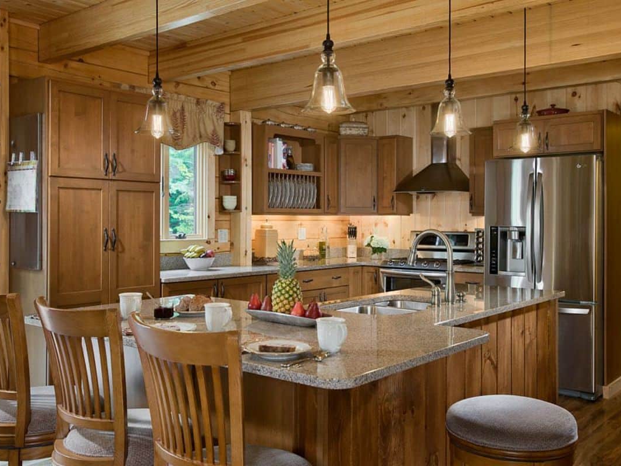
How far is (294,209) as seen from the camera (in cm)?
626

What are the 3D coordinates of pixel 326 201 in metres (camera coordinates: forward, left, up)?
(6.59, -0.17, 0.32)

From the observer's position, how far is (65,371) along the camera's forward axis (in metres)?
2.19

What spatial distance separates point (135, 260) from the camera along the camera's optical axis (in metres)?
4.46

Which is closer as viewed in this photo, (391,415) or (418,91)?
(391,415)

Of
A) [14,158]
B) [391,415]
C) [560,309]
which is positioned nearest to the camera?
[391,415]

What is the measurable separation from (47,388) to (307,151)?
4333 mm

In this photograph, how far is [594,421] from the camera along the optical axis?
4.41 meters

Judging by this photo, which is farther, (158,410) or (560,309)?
(560,309)

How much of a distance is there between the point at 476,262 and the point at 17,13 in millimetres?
4430

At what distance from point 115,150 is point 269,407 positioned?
2.68 meters

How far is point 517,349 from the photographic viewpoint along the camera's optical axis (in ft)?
11.4

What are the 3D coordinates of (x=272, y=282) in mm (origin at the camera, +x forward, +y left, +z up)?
(5503, 328, -425)

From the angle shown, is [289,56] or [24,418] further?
[289,56]

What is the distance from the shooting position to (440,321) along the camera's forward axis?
2.73m

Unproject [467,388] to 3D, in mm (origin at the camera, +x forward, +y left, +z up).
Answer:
(2917, -714, -707)

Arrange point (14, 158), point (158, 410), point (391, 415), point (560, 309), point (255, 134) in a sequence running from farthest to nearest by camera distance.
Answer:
point (255, 134) → point (560, 309) → point (14, 158) → point (391, 415) → point (158, 410)

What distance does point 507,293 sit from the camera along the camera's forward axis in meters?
3.71

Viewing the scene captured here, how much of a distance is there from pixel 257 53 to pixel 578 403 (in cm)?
354

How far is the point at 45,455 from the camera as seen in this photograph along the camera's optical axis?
8.16 ft

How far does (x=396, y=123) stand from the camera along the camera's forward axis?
7015 mm

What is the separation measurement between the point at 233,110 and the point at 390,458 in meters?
4.24

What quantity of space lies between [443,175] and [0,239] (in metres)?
3.94
